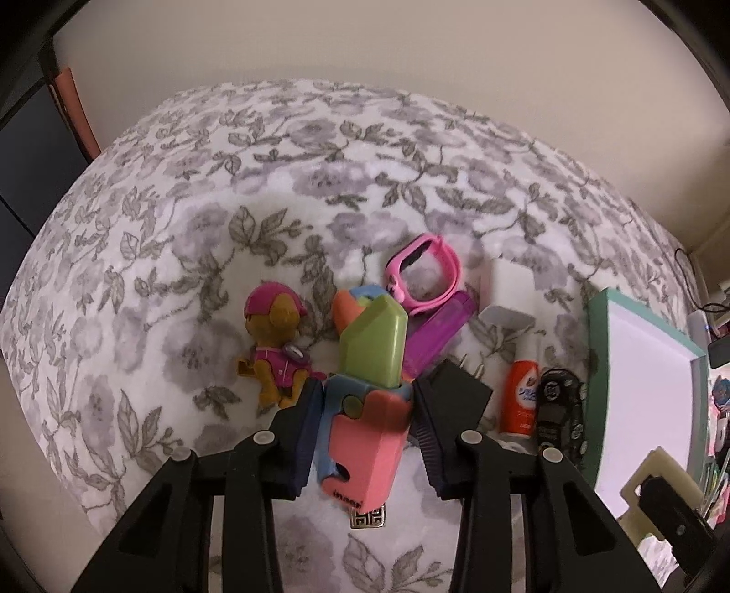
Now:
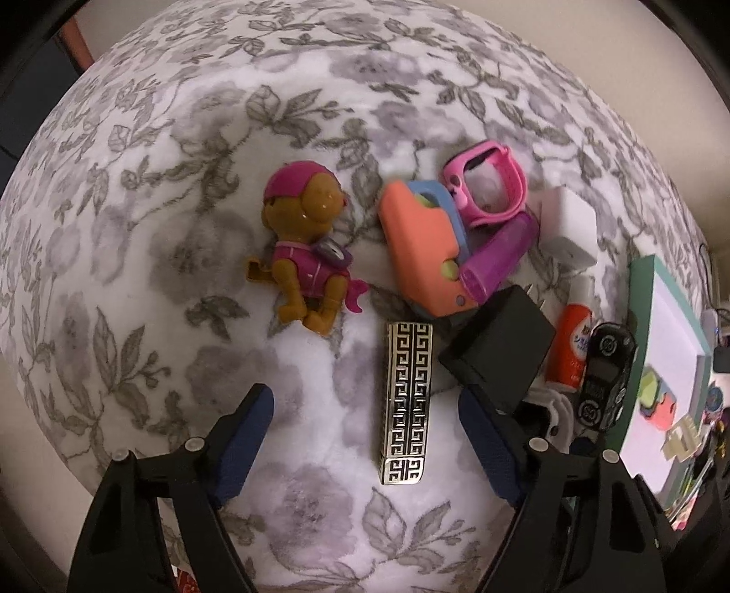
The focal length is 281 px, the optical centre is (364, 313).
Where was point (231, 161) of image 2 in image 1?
[221, 278]
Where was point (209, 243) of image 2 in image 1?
[209, 346]
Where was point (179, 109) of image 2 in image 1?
[177, 227]
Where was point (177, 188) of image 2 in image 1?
[181, 299]
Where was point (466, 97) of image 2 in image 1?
[409, 194]
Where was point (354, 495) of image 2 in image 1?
[333, 540]
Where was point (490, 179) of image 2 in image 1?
[430, 268]
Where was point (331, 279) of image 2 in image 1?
[296, 372]
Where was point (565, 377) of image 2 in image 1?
[516, 426]
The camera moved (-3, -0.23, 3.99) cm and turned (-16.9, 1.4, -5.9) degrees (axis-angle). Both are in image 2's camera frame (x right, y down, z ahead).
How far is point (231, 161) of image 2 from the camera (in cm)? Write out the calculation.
In image 1: (221, 278)
Lens distortion: too large to triangulate
Depth ≈ 14.1 cm
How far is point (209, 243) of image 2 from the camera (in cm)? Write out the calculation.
In image 1: (209, 346)
Lens distortion: too large to triangulate
Depth ≈ 13.4 cm
